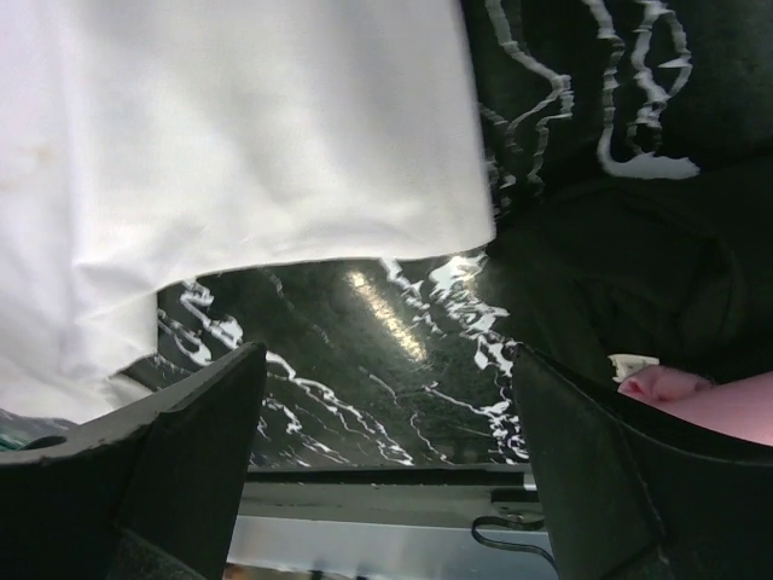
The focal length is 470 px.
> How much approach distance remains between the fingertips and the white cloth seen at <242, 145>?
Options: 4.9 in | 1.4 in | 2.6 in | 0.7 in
2.6 in
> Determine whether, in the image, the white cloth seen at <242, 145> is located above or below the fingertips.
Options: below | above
above
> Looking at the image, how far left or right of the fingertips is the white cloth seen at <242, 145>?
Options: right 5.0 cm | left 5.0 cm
left 5.0 cm
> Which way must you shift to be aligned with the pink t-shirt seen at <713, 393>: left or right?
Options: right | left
right
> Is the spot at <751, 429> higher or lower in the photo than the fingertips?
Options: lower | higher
lower
